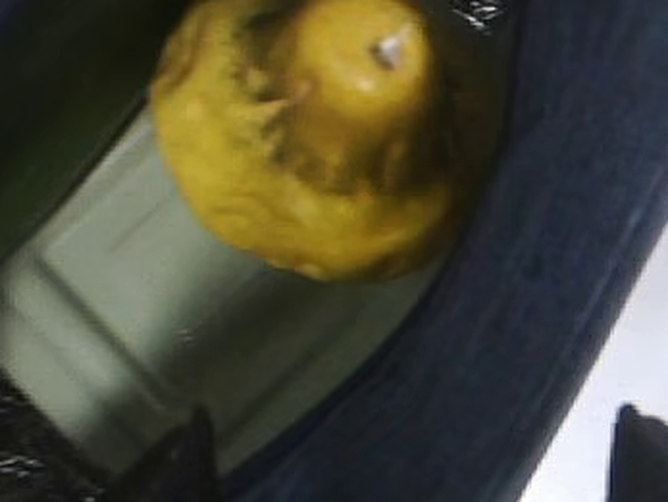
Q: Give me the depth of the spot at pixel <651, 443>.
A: 10 centimeters from the camera.
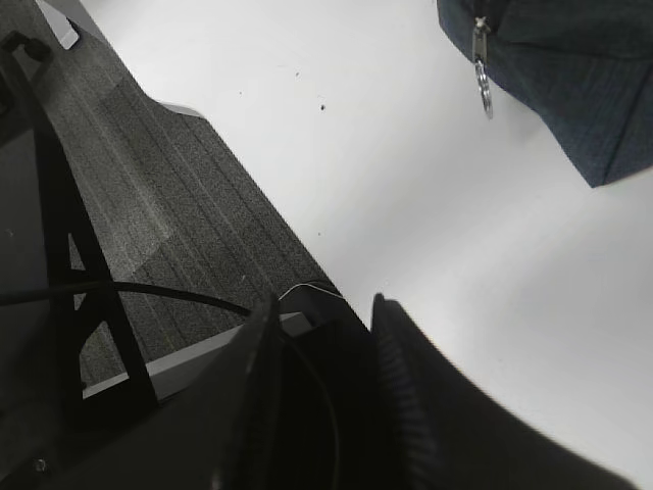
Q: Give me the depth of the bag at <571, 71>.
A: 18 centimeters from the camera.
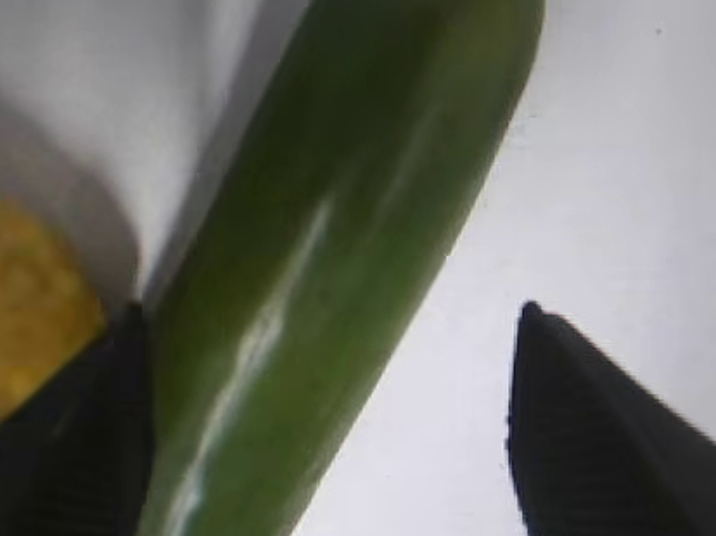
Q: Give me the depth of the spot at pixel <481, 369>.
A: 21 centimeters from the camera.
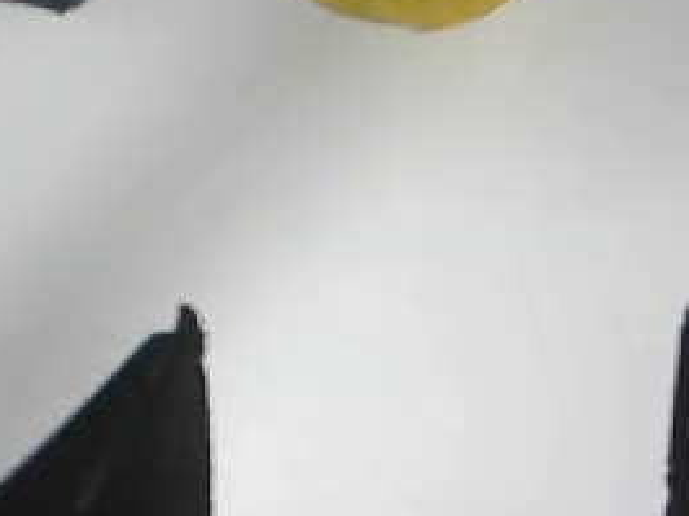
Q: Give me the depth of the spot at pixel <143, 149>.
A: 38 centimeters from the camera.
